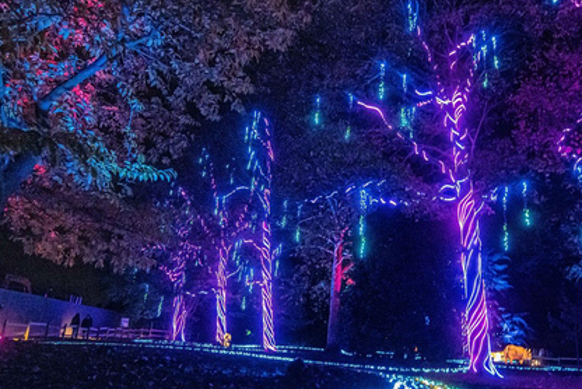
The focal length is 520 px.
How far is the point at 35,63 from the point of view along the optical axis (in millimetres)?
8369

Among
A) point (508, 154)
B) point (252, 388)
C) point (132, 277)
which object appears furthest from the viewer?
point (132, 277)

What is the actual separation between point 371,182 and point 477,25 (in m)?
6.31

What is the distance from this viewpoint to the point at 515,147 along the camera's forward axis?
1604 centimetres

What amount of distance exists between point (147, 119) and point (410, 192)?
886cm

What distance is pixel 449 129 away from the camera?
50.5 feet

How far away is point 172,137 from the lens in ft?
45.4

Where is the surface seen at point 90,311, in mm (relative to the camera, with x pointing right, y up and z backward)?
(-13158, -7795, -35528)

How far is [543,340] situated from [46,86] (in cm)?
2891

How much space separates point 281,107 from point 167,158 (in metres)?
8.08

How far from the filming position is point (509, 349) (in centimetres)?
2571

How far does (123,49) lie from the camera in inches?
359

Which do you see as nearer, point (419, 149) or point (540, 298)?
point (419, 149)

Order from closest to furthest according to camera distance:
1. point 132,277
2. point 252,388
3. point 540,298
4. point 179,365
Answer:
1. point 252,388
2. point 179,365
3. point 540,298
4. point 132,277

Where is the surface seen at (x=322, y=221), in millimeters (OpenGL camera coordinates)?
(1512, -1283, -23973)

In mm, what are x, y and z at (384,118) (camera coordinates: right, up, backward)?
(3061, 2456, -16853)

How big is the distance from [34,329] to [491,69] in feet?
76.2

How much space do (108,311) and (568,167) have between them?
3367cm

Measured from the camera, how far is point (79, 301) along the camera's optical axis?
35.0 metres

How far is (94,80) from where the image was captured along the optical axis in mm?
11672

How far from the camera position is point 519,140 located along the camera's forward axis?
15.7 meters

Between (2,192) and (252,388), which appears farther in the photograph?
(2,192)

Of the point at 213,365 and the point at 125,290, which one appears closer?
the point at 213,365
